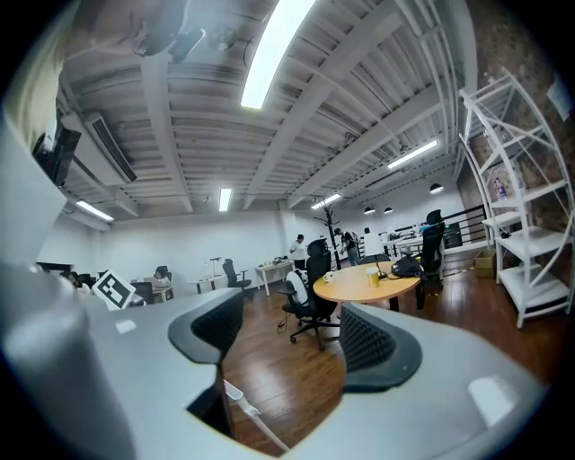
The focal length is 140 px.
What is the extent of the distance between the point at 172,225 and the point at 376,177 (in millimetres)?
6555

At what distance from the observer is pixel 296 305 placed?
134.3 cm

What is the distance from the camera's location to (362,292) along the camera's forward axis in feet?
2.579

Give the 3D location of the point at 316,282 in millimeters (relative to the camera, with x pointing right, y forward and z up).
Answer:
(281, 1280, -571)

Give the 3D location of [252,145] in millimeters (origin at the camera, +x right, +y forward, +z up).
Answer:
(-650, 2183, 1416)

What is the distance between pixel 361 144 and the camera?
230.0 centimetres

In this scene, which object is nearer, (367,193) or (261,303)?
(261,303)

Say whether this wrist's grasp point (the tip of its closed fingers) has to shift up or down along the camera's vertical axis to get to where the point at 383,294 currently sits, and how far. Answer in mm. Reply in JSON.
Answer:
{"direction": "down", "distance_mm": 360}

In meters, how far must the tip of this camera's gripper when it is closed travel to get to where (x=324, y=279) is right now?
1.220

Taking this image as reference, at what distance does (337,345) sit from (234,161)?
10.796 ft

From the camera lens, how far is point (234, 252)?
12.930ft

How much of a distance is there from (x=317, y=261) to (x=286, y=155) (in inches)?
89.11

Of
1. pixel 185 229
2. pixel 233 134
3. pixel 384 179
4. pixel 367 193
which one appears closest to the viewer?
pixel 233 134

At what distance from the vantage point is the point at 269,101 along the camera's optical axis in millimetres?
1410

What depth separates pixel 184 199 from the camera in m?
2.919

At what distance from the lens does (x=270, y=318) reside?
6.442 ft

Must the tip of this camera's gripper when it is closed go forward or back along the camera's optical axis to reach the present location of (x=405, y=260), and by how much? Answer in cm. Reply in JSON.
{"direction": "forward", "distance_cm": 79.0}

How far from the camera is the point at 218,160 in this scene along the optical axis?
230.4 centimetres

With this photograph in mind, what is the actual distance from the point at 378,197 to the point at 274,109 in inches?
178.83

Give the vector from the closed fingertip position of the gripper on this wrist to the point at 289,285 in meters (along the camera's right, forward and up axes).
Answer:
(0.021, 1.341, -0.619)

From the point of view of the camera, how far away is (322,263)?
1.356 meters

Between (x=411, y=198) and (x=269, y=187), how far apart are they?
176.16 inches

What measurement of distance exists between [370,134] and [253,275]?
4.667 meters

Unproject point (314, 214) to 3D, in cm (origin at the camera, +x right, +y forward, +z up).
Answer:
(107.4, 563.5, 46.5)

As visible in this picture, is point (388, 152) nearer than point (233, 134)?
No

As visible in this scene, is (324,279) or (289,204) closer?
(324,279)

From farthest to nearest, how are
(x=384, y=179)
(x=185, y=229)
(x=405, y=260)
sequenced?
(x=384, y=179) > (x=185, y=229) > (x=405, y=260)
